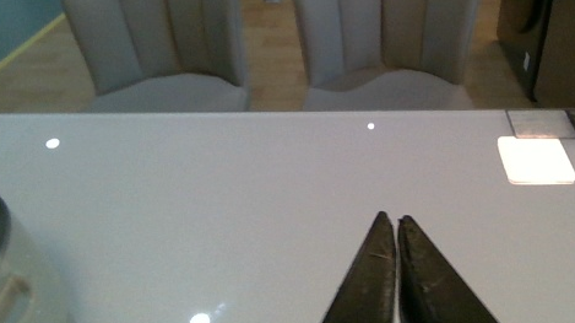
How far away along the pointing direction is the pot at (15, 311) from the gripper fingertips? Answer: Approx. 0.169m
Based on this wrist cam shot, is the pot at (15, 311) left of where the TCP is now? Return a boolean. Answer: True
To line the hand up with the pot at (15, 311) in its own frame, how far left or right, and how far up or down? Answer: 0.266m to the left and 0.239m down
